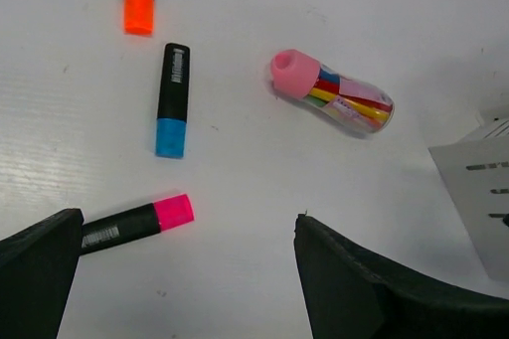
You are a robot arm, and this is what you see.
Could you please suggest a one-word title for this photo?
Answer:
Stationery
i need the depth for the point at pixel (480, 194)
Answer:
roughly 43.6 cm
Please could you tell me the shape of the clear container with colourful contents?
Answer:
It is elongated and rounded, like a small bottle or capsule.
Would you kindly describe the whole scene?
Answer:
A pale tabletop holds black markers with blue and pink ends, part of an orange item at the top edge, and a small clear container with a pink top and colourful contents. A light-coloured object with dark slots or marks is partly visible on the right. Two dark gripper fingers reach in from the bottom of the view.
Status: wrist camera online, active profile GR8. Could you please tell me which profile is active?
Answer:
The active profile is GR8.
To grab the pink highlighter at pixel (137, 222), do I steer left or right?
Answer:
left
